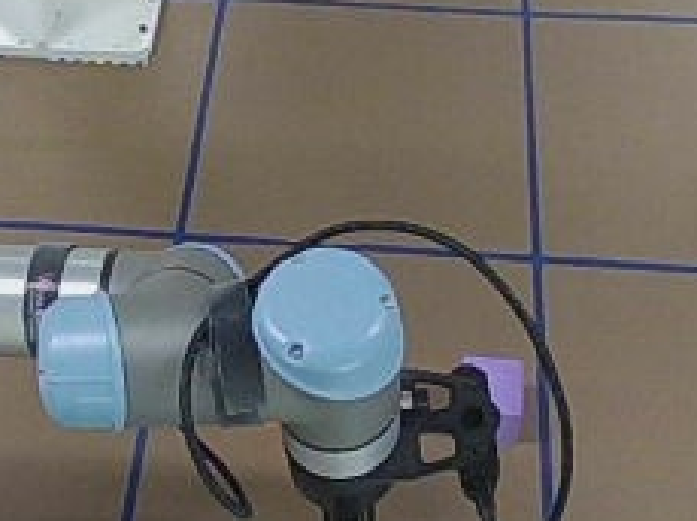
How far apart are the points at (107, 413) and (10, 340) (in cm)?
15.5
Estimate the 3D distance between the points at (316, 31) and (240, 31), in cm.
9.8
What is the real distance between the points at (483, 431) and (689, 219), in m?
0.672
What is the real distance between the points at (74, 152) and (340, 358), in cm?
83.9
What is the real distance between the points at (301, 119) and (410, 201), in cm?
17.7
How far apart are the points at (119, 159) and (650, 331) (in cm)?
63.0
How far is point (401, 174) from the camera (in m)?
1.302
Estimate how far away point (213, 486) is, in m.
1.073
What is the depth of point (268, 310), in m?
0.568
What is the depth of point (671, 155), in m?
1.321
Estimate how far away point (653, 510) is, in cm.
106.6
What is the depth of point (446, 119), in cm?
135.4
